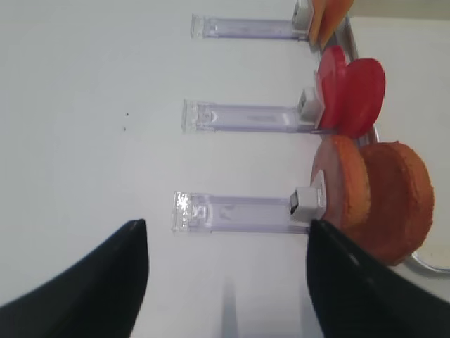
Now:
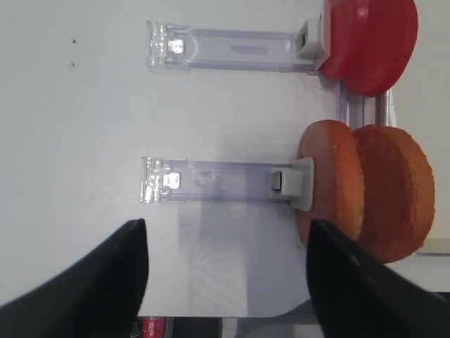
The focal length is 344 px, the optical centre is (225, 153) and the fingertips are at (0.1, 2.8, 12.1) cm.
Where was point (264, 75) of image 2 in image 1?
[275, 134]
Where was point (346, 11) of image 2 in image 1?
[331, 74]
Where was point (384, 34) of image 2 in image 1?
[361, 85]
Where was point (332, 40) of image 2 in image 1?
[325, 98]
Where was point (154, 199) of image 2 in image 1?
[183, 229]
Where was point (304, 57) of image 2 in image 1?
[306, 119]
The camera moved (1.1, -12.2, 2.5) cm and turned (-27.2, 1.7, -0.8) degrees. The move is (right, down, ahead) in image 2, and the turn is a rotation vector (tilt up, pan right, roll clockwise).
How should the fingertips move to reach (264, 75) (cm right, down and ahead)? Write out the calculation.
Same point in image 1: (275, 134)
Lens distortion: small
Corrected for the turn = (275, 134) rotated by (27.2, -1.7, 0.8) degrees = (273, -47)
Parallax in y = -47 - 75 = -122 px
Pixels from centre = -47 - 153 = -200 px
Depth = (focal length * move down - pixels from centre * move ahead) / parallax = (344 * (-12.2) - (-200) * 2.5) / (-122) = (-4196.8 - (-500)) / (-122) = -3696.8 / (-122) = 30.3 cm
Right of the camera = (x - centre x) * depth / focal length = (264 - 225) * 30.3 / 344 = 3.4 cm
Down from the camera = (y - centre y) * depth / focal length = (75 - 153) * 30.3 / 344 = -6.9 cm
From the fingertips = (right, down, depth) - fingertips = (3.4, -6.9, 30.3) - (0.1, 2.8, 12.1) = (3.3, -9.7, 18.2) cm
Between the fingers? no
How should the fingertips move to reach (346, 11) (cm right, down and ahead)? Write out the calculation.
Same point in image 1: (331, 74)
Lens distortion: small
Corrected for the turn = (331, 74) rotated by (27.2, -1.7, 0.8) degrees = (350, -133)
Parallax in y = -133 - 11 = -144 px
Pixels from centre = -133 - 153 = -286 px
Depth = (focal length * move down - pixels from centre * move ahead) / parallax = (344 * (-12.2) - (-286) * 2.5) / (-144) = (-4196.8 - (-715)) / (-144) = -3481.8 / (-144) = 24.2 cm
Right of the camera = (x - centre x) * depth / focal length = (346 - 225) * 24.2 / 344 = 8.5 cm
Down from the camera = (y - centre y) * depth / focal length = (11 - 153) * 24.2 / 344 = -10.0 cm
From the fingertips = (right, down, depth) - fingertips = (8.5, -10.0, 24.2) - (0.1, 2.8, 12.1) = (8.4, -12.8, 12.1) cm
Between the fingers? no
